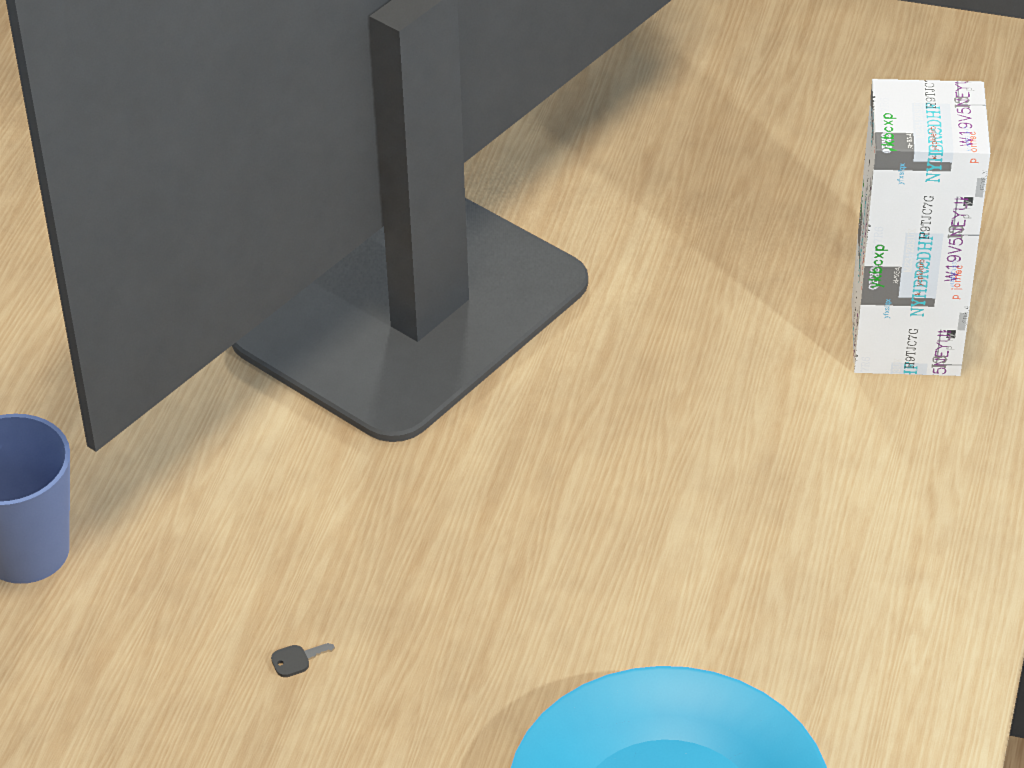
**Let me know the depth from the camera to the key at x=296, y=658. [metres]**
1.74 m

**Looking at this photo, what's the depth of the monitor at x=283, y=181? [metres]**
1.76 m

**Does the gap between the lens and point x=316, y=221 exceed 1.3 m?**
yep

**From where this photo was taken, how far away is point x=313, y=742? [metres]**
1.70 m

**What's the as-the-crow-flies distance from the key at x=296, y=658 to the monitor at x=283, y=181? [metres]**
0.30 m

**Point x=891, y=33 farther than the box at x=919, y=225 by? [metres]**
0.36 m

